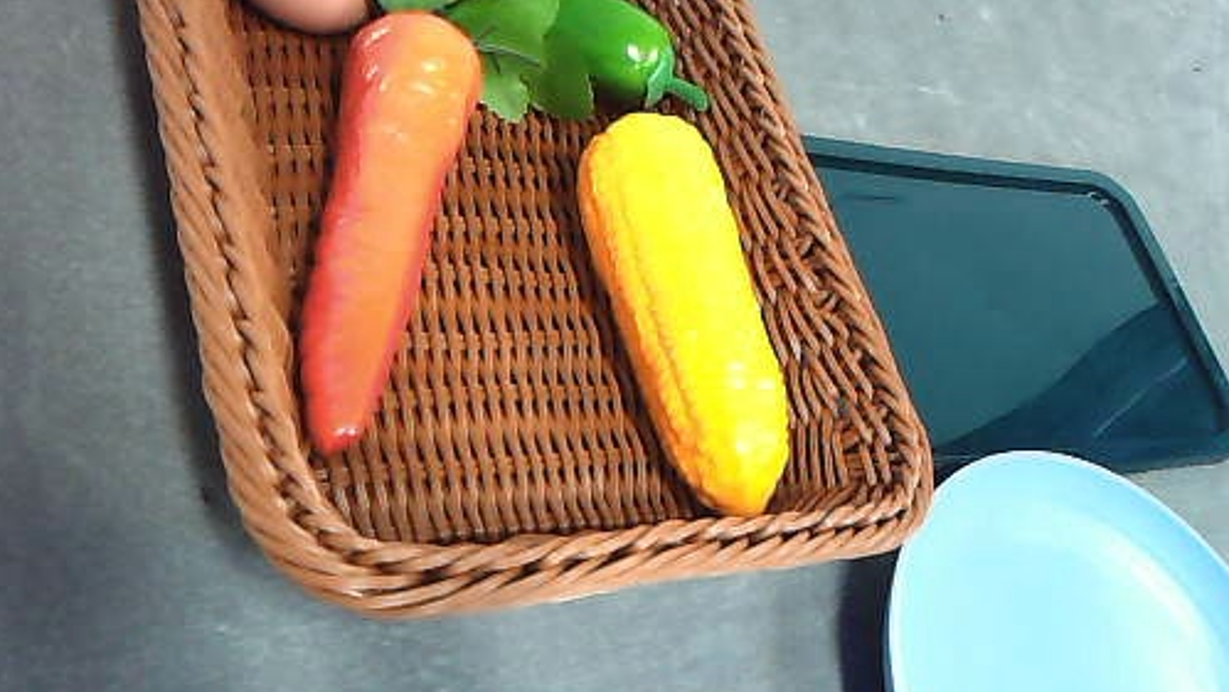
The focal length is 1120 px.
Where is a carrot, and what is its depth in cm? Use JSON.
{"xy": [380, 198], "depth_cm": 31.1}
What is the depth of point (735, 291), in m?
0.340
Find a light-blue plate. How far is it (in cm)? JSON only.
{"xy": [1104, 668], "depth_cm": 42.8}
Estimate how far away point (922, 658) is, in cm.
38.2
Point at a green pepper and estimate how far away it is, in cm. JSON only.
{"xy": [538, 18], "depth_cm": 36.9}
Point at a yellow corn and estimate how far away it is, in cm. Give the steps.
Location: (685, 309)
Endpoints: (625, 337), (758, 293)
Size in the image = √((758 − 625)² + (337 − 293)²) = 140 px
Real size ≈ 4.4 cm
Depth = focal length × real size ÷ size in the image = 1120 × 4.4 ÷ 140 = 35.2 cm
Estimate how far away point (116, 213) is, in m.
0.319
